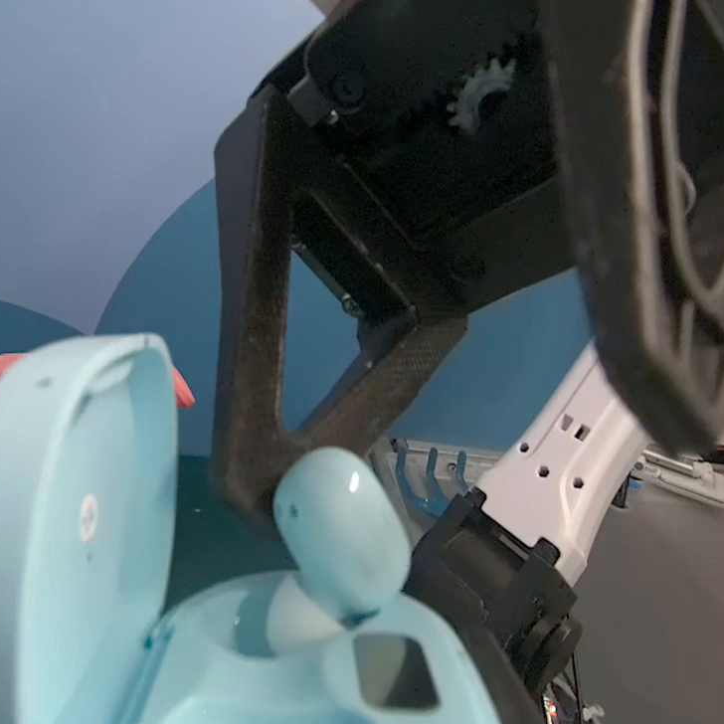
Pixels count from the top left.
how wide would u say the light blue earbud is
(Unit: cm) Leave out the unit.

1.5

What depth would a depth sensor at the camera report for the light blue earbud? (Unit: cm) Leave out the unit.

8.8

